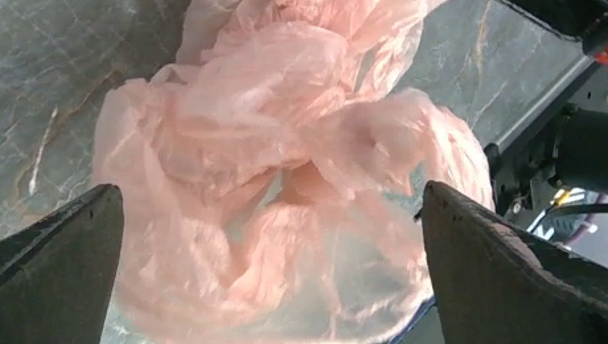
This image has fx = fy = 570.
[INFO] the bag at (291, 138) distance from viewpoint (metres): 0.166
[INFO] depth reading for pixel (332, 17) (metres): 0.196
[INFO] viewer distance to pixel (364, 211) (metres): 0.169
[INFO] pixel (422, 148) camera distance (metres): 0.153
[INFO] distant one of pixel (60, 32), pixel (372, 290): pixel (60, 32)
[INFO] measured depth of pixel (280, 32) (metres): 0.173
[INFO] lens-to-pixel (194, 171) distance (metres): 0.162
